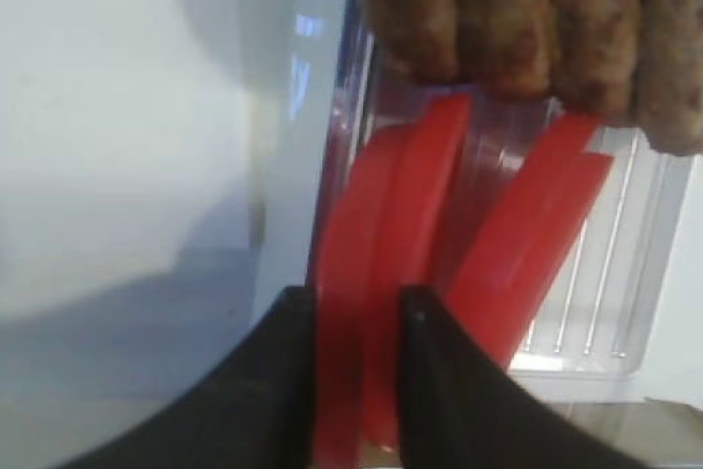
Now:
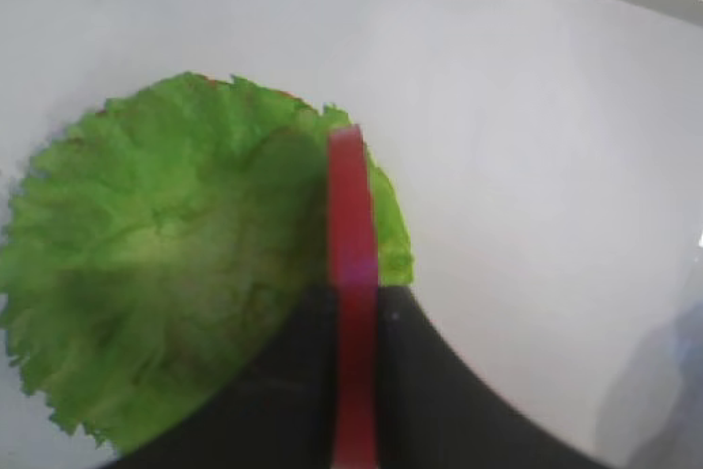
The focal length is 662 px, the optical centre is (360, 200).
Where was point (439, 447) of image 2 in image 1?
on the gripper
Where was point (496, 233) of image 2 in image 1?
out of view
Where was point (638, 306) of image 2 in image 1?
out of view
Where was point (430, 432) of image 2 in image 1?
on the gripper
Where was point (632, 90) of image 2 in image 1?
out of view
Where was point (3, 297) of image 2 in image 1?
out of view
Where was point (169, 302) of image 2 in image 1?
out of view
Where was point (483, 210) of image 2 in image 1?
out of view
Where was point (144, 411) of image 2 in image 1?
out of view
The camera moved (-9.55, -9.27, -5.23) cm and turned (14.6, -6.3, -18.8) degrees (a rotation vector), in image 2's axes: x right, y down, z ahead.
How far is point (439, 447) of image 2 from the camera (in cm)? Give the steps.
In image 1: it moves with the camera, so can't triangulate
Depth by eye ≈ 6.6 cm
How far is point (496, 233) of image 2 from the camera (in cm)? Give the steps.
In image 1: out of view, so can't triangulate
Depth by eye ≈ 22.1 cm
